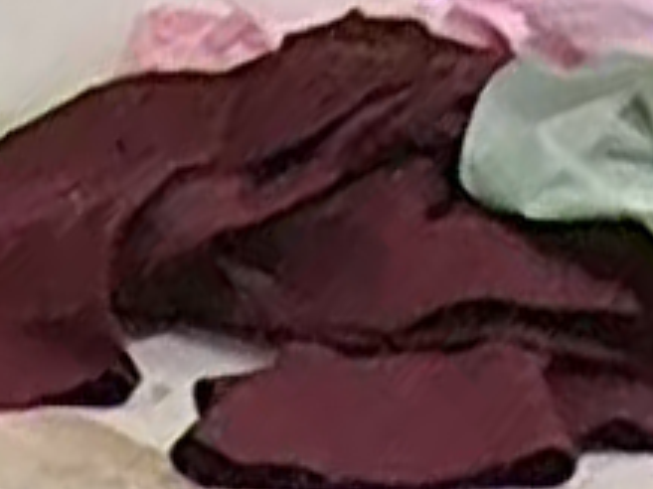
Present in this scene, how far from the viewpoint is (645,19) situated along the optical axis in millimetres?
1463

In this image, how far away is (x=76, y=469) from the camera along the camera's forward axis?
1028 mm

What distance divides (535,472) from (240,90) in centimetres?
45.4

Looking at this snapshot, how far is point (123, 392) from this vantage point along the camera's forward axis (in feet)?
3.78

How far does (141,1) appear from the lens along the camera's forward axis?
196.4cm

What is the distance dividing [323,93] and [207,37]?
35.4 cm

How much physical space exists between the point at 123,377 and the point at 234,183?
0.14m

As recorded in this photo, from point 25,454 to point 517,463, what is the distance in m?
0.24

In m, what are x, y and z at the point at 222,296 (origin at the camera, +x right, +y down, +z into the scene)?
(-0.059, 0.029, 1.222)

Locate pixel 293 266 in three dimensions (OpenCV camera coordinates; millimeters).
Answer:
(-19, 13, 1227)

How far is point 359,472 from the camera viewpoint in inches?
39.91

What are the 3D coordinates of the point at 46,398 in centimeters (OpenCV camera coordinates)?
(-15.3, 8.4, 117.3)

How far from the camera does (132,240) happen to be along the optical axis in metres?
1.22

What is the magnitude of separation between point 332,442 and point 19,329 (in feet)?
0.75

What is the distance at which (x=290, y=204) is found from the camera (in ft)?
4.05

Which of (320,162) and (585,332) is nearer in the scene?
(585,332)

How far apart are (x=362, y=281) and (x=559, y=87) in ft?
0.60

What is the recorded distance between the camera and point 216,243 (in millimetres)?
1226

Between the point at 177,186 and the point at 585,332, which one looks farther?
the point at 177,186

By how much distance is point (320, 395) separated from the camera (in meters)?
1.04
